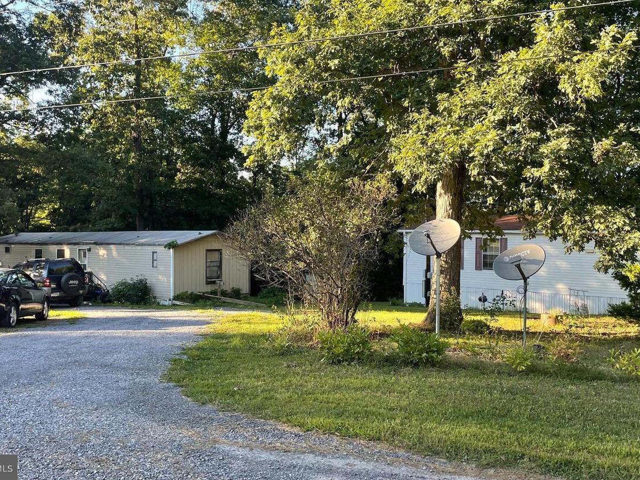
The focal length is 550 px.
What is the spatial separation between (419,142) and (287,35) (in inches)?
191

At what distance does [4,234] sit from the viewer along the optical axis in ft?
100.0

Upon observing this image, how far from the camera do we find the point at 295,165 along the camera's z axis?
50.2 feet

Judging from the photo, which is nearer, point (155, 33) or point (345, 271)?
point (345, 271)

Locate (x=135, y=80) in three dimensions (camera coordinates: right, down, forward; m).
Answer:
(-10.58, -9.20, 32.41)

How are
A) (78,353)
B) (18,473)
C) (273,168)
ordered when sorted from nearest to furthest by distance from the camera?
(18,473) → (78,353) → (273,168)

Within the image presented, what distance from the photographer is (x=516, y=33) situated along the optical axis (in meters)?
12.0

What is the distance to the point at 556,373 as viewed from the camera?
751cm

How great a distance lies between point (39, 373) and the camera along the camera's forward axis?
7757 millimetres

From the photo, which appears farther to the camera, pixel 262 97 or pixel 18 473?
pixel 262 97

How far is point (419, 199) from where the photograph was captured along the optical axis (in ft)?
49.7

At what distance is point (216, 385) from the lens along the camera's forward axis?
702cm

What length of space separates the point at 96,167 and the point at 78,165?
3.64 feet

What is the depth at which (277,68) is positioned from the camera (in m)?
13.2

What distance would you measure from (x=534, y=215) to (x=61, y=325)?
11.4 meters

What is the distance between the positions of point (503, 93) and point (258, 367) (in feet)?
22.2

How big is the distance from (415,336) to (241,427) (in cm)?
361

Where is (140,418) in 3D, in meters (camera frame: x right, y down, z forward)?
(-1.77, 1.76, 5.56)

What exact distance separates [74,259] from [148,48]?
14.3 metres

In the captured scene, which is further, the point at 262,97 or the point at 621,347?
the point at 262,97

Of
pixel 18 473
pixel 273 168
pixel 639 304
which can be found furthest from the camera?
pixel 273 168

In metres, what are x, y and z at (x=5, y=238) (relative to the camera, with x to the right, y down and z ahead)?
(-15.48, -0.09, 28.14)

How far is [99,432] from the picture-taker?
5.08m
